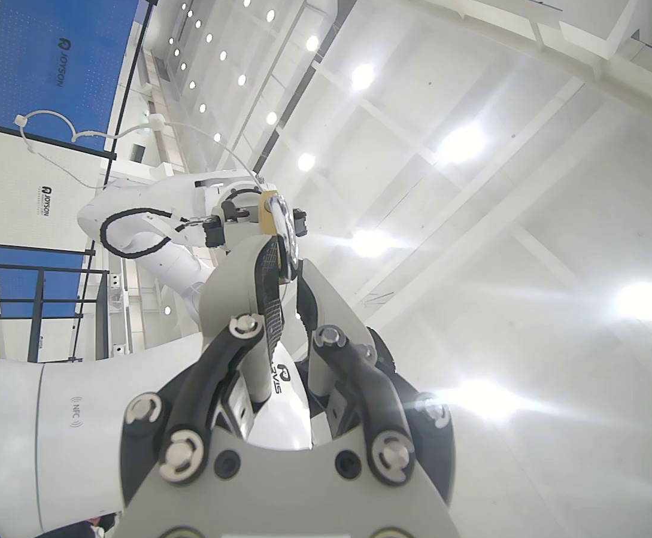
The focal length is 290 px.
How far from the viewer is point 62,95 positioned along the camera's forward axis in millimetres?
2220

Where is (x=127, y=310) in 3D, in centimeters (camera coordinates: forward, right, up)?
(975.9, -733.2, -154.3)

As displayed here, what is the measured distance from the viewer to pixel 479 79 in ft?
21.774

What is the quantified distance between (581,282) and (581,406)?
2252mm

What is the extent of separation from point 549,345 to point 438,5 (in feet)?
25.421

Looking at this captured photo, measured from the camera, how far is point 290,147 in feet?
32.106

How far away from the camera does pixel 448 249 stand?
7.015m

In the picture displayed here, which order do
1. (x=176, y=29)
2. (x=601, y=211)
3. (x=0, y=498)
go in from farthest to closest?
(x=176, y=29)
(x=601, y=211)
(x=0, y=498)

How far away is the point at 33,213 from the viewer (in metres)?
3.032

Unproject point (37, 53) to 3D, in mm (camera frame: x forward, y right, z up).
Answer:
(1922, -2392, 1811)

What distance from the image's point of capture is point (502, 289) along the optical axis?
629.4 centimetres

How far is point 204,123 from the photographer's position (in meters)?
11.738

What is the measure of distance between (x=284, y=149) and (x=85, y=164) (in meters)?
7.942

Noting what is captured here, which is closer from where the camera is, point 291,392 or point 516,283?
point 291,392

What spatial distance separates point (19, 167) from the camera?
8.551 ft

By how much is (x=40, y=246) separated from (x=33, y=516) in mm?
4751

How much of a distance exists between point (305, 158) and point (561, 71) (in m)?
6.606

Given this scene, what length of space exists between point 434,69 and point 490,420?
8302 mm

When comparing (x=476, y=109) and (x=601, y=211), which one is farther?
(x=476, y=109)

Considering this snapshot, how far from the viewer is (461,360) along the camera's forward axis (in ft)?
21.894

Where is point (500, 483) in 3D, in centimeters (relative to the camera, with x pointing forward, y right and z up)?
(599.3, 360.9, -442.4)

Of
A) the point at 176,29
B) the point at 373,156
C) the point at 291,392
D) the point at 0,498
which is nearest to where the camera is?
the point at 0,498

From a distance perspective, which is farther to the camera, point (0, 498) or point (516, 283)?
point (516, 283)
